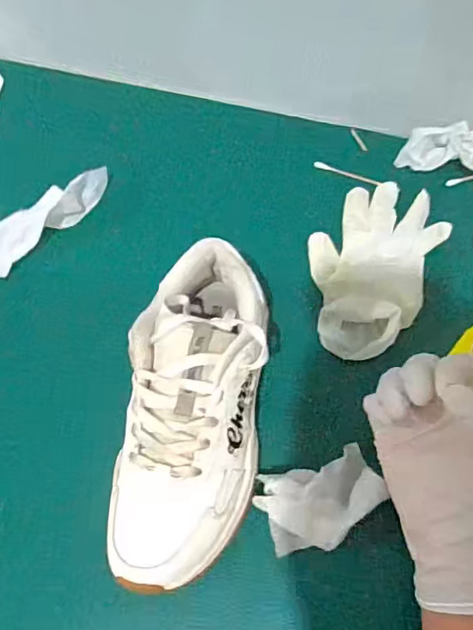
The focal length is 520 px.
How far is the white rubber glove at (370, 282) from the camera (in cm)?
48.6
